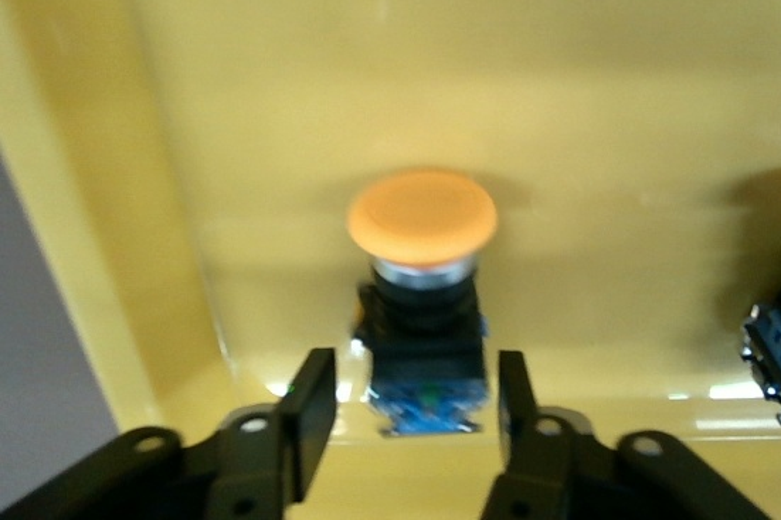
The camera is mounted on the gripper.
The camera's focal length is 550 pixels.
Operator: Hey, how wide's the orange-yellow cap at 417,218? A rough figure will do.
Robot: 0.04 m
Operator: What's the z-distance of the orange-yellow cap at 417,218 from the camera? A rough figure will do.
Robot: 0.15 m
